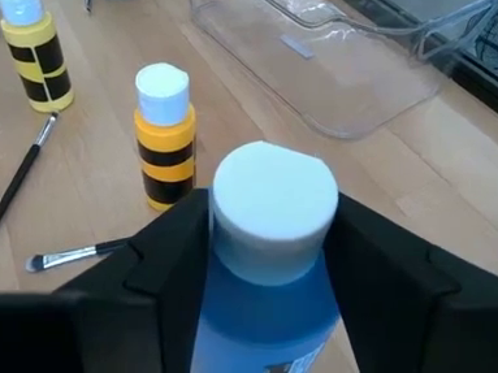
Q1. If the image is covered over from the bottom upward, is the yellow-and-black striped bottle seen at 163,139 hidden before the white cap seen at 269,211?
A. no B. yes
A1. A. no

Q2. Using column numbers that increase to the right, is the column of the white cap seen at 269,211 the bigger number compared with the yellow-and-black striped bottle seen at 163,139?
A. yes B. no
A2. A. yes

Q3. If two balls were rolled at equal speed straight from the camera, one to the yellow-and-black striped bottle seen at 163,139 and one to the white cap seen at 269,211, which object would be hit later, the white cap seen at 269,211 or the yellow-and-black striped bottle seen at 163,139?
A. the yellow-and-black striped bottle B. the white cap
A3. A. the yellow-and-black striped bottle

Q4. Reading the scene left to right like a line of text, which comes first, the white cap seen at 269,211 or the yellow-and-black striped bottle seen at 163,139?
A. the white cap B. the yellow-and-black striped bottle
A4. B. the yellow-and-black striped bottle

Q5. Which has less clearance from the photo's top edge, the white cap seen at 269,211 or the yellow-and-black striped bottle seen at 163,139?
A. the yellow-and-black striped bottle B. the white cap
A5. A. the yellow-and-black striped bottle

